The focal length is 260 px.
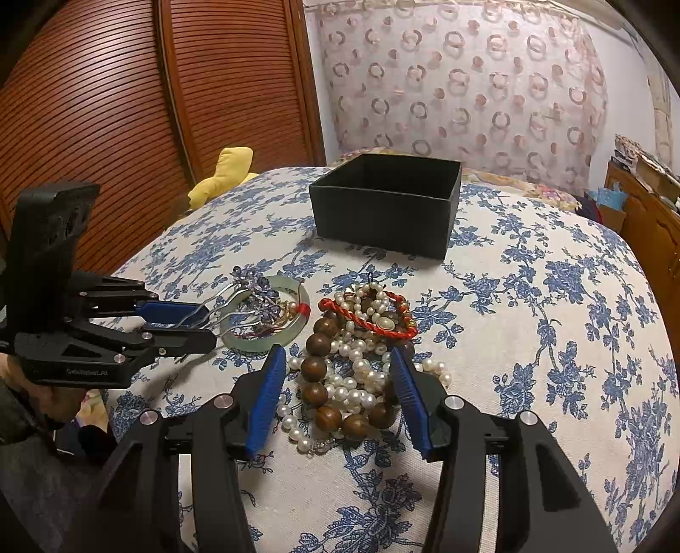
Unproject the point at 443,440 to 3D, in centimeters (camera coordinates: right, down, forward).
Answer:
(3.2, 4.6, 6.4)

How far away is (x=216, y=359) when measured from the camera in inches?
6.52

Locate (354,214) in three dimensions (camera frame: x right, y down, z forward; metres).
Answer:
(0.014, -0.064, 0.224)

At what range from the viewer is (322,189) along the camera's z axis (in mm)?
222

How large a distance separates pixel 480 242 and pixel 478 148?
6.353 ft

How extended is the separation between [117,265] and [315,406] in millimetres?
889

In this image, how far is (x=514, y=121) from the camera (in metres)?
1.29

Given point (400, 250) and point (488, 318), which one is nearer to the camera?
point (488, 318)

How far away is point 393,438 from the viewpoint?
0.379ft

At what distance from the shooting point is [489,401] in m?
0.12

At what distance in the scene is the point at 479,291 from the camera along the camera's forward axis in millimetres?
183

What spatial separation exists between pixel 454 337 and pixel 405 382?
0.258 ft

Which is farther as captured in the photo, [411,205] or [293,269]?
[293,269]

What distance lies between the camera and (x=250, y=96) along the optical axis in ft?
2.79

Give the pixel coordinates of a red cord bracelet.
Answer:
[366,319]

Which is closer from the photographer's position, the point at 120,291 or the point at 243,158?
the point at 120,291

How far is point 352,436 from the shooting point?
0.355 feet

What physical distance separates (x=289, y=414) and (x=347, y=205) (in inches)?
6.77
